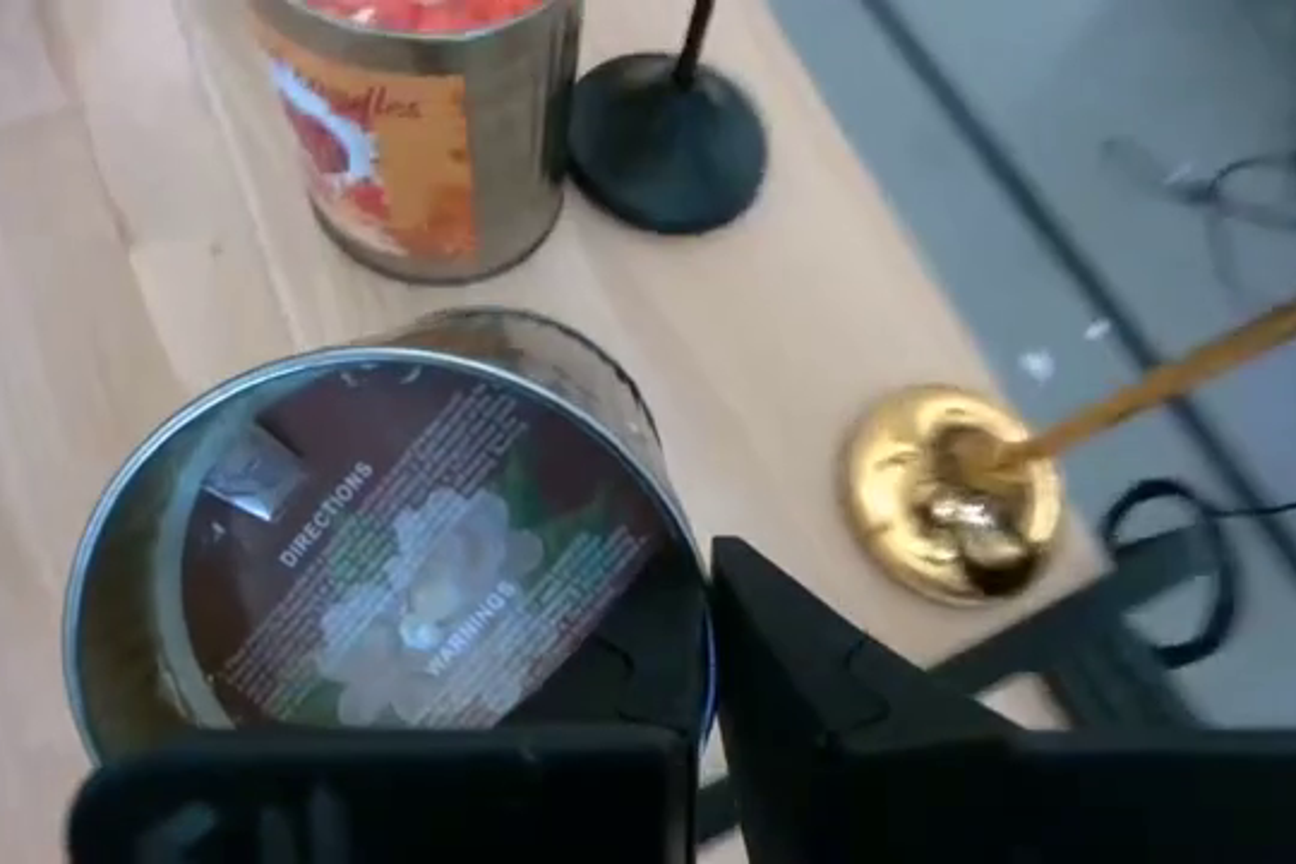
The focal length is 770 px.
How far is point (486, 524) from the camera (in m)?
0.12
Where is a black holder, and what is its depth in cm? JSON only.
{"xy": [670, 142], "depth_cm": 23.9}
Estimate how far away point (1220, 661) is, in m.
1.30
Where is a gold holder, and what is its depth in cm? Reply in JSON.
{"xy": [951, 478], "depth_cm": 21.6}
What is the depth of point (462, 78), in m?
0.15
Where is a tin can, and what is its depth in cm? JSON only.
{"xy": [423, 111], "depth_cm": 16.1}
